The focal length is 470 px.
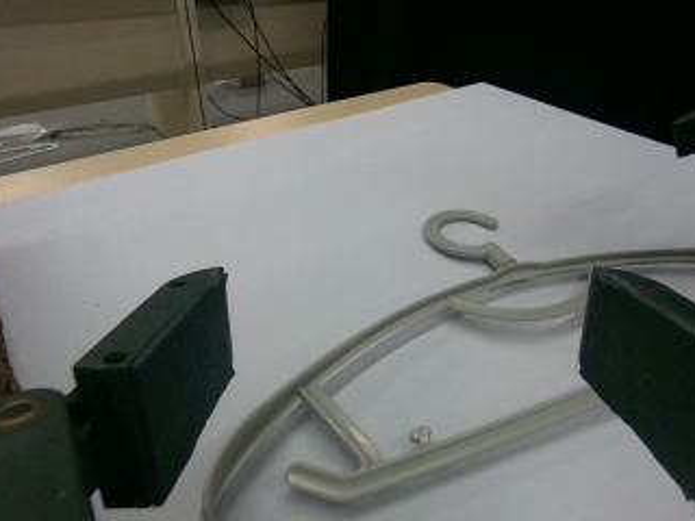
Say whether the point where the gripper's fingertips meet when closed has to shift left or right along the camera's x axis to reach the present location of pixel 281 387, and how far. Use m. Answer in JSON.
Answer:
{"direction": "left", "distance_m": 0.045}

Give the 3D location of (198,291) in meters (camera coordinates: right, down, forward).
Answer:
(-0.027, 0.006, 0.088)

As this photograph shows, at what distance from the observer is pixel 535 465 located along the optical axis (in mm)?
205

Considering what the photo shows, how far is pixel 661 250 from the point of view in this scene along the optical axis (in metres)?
0.311

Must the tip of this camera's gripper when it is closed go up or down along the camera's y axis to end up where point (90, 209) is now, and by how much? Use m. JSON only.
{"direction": "up", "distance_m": 0.045}

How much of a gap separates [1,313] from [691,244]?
0.464 m

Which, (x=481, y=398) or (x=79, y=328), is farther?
(x=79, y=328)

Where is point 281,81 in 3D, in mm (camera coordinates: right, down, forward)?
(-314, -855, 2252)

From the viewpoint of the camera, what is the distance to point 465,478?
0.200 metres

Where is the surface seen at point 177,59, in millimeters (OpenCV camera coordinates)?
(-546, -646, 1525)

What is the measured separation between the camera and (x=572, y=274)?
1.017 ft

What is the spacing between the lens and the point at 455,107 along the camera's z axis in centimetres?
56.1

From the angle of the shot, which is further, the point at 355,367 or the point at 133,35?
the point at 133,35

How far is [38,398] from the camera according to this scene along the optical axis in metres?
0.066

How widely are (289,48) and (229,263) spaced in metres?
1.594

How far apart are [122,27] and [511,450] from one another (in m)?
1.595

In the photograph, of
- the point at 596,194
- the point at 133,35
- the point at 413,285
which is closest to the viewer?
the point at 413,285

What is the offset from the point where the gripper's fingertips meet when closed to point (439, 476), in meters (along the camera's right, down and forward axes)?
(0.024, 0.086, 0.088)

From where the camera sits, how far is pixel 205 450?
0.681ft

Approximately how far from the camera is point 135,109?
7.369 ft

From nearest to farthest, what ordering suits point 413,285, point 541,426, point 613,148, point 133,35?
1. point 541,426
2. point 413,285
3. point 613,148
4. point 133,35

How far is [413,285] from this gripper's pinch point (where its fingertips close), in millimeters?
192

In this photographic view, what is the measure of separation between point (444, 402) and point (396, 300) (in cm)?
7.7

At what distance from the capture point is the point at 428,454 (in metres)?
0.200

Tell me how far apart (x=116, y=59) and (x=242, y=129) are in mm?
1159

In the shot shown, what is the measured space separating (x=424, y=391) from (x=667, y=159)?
0.397 m

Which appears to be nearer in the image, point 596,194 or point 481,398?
point 481,398
